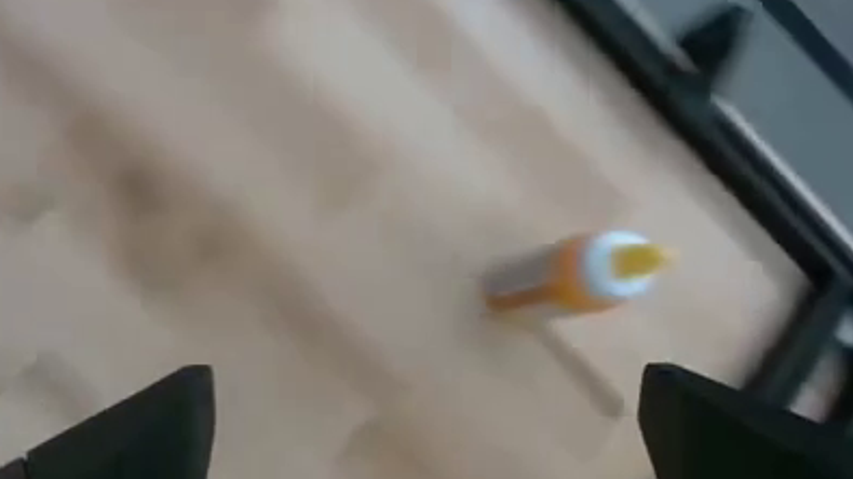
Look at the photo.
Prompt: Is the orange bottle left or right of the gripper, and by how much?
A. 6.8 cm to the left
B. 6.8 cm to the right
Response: B.

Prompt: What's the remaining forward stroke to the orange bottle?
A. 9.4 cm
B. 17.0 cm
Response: B.

